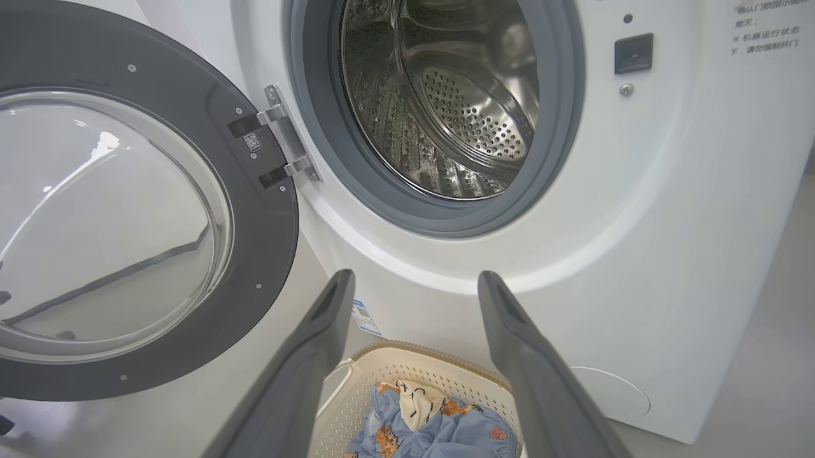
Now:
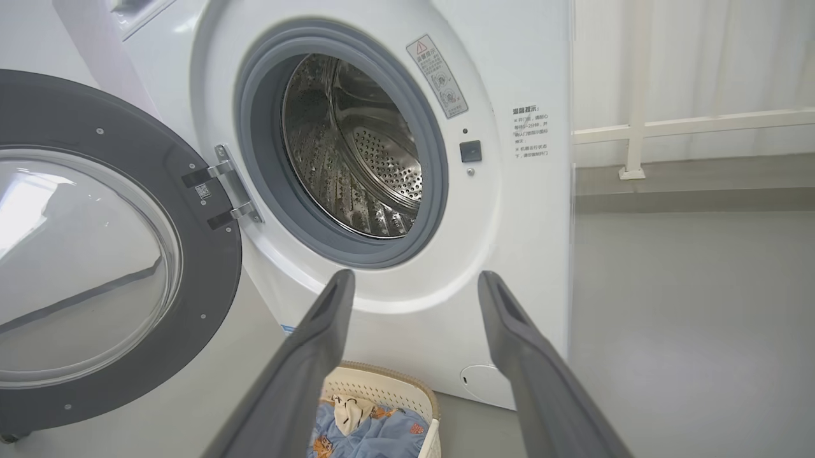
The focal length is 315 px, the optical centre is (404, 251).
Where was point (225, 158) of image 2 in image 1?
[276, 101]
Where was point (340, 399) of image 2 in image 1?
[406, 387]
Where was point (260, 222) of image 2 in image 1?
[317, 181]
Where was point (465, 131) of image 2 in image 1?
[628, 19]
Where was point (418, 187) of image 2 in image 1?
[498, 139]
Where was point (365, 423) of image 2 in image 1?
[435, 419]
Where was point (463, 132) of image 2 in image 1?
[624, 21]
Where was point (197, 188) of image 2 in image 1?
[246, 138]
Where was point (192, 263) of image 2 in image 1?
[244, 227]
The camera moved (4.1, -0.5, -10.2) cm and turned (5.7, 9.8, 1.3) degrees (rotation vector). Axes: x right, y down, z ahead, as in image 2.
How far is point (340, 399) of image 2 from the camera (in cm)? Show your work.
Same point in image 1: (406, 387)
Lens distortion: small
Corrected for the turn = (406, 387) rotated by (-5.7, -9.8, -1.3) degrees = (354, 429)
Parallax in y = 429 - 399 = 30 px
Pixels from centre = 429 - 251 = 178 px
Depth = (focal length · move down - pixels from centre · move ahead) / parallax = (315 · (-0.5) - 178 · (-10.2)) / 30 = (-157.5 - (-1815.6)) / 30 = 1658.1 / 30 = 55.3 cm
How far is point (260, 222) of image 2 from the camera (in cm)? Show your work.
Same point in image 1: (317, 181)
Lens distortion: small
Corrected for the turn = (317, 181) rotated by (-5.7, -9.8, -1.3) degrees = (256, 213)
Parallax in y = 213 - 222 = -9 px, too small to triangulate
Depth by eye ≈ 57.0 cm
